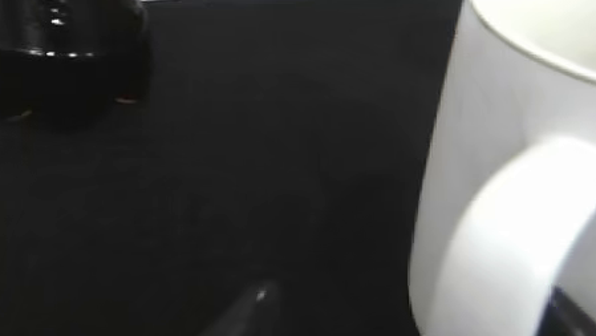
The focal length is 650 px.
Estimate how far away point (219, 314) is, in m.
0.154
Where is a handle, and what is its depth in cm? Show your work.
Position in the image: (521, 226)
Edges: (441, 268), (543, 311)
Span in the image = √((543 − 441)² + (311 − 268)²) = 111 px
Actual span ≈ 1.6 cm
Distance from the camera = focal length × actual span ÷ span in the image = 650 × 1.6 ÷ 111 = 9.4 cm
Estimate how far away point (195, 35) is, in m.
0.287
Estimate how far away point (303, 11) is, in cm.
32.0
